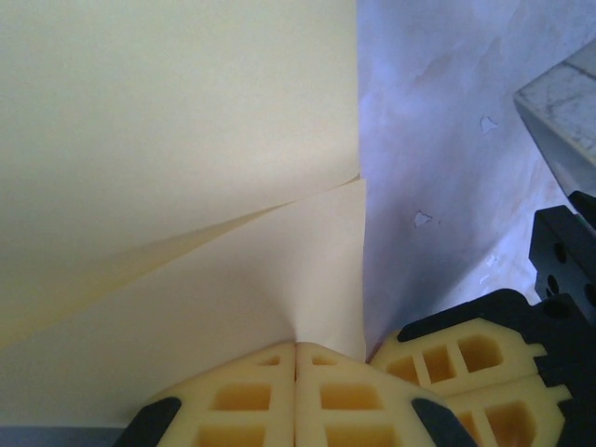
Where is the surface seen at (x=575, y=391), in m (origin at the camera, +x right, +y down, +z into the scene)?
(0.065, 0.038, 0.083)

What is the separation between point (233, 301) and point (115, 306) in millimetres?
23

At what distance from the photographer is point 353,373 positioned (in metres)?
0.073

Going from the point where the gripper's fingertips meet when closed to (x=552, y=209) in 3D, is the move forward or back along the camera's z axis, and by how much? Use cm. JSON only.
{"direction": "forward", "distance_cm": 2.2}

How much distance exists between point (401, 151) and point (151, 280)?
7.8cm

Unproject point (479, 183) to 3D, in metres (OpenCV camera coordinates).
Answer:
(0.077, -0.018, 0.149)

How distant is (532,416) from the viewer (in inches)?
3.26

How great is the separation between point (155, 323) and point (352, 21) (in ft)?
0.250

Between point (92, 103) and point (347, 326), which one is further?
point (347, 326)

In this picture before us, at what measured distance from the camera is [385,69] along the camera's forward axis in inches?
3.70

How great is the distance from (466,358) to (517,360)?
0.018m

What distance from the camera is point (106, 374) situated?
0.201 ft

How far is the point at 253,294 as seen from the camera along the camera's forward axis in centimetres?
8.0

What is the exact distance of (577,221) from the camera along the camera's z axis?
109mm

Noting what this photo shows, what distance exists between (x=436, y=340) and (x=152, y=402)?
0.082 metres

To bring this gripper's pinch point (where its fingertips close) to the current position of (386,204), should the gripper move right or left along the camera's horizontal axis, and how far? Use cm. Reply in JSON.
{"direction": "right", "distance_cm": 2.7}

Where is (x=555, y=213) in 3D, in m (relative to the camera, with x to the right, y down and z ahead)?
(0.083, -0.004, 0.114)

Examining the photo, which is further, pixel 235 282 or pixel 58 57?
pixel 235 282

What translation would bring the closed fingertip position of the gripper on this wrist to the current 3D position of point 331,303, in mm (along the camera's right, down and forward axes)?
(10, -13, 6)

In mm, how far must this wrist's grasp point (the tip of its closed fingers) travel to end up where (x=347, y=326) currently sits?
22

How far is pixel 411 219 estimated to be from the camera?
119 millimetres

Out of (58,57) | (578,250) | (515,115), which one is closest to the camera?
(58,57)

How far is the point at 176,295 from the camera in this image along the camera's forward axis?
0.067m

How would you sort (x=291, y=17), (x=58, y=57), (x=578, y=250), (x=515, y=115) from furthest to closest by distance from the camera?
(x=515, y=115), (x=578, y=250), (x=291, y=17), (x=58, y=57)

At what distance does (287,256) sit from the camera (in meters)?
0.084

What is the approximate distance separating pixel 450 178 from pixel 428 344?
59 millimetres
